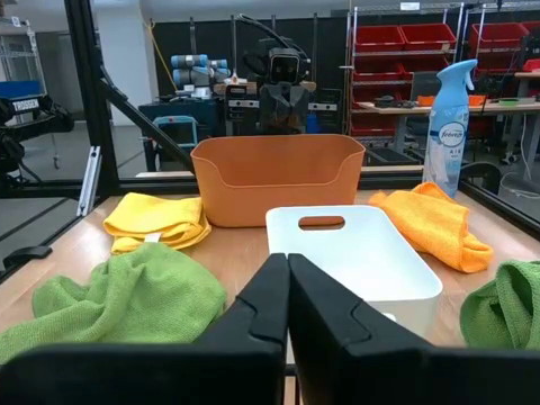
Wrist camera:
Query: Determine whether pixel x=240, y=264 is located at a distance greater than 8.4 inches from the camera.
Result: Yes
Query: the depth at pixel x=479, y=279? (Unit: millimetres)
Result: 436 millimetres
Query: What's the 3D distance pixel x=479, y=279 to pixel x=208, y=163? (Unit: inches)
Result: 14.9 inches
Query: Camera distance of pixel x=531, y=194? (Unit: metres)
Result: 3.245 metres
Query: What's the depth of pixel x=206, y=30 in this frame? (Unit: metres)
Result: 4.175 metres
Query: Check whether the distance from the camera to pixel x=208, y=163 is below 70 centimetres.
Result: Yes
